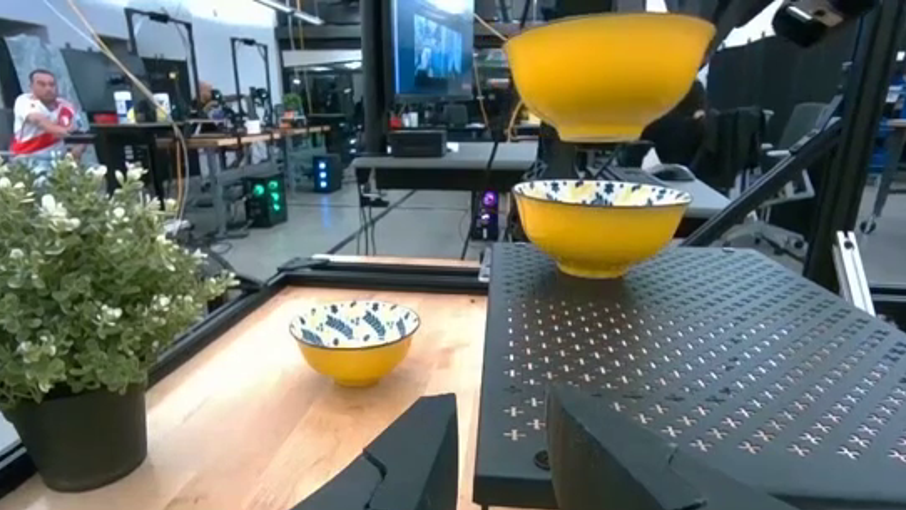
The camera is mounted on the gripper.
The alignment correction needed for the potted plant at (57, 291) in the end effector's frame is 22.1 centimetres to the left and 3.6 centimetres down.
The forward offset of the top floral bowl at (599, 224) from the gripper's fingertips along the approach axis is 25.7 centimetres.
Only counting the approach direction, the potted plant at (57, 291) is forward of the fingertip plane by 17.8 centimetres.
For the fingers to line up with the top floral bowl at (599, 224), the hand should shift 9.0 centimetres to the right.
